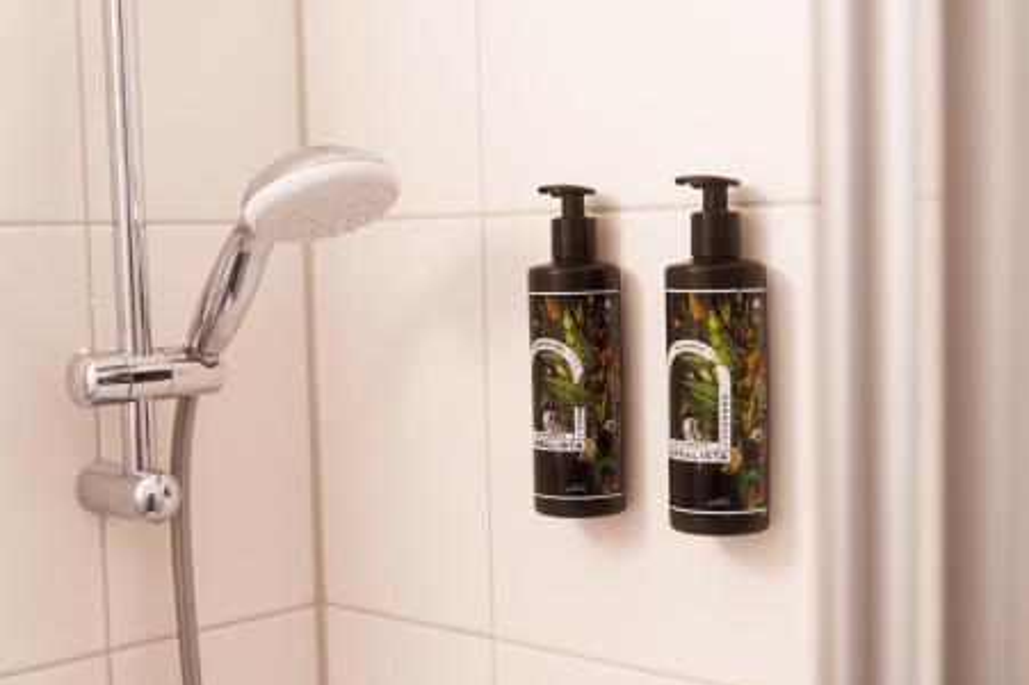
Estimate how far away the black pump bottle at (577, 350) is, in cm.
92.5
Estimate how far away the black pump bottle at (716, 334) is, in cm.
85.1
